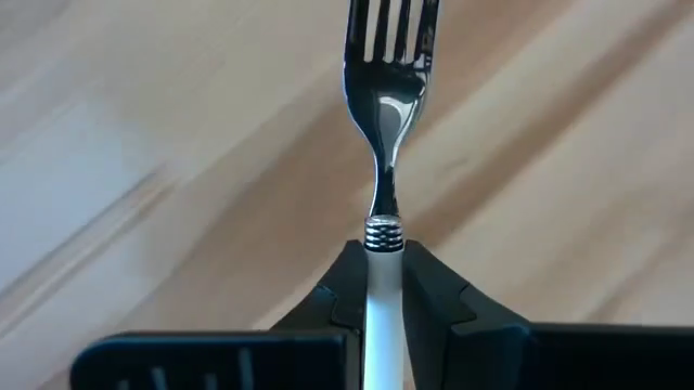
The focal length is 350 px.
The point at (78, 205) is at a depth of 12 centimeters.
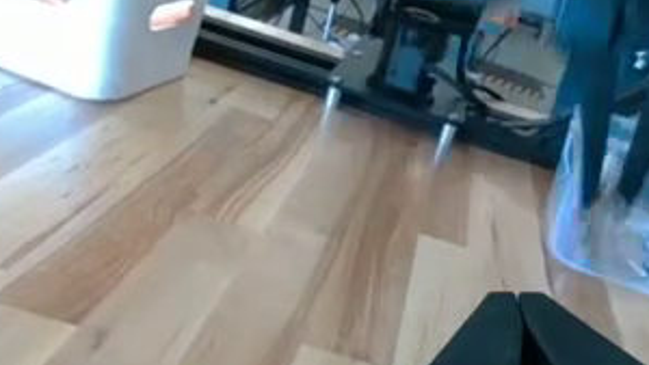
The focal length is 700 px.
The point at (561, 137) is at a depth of 63 centimeters.
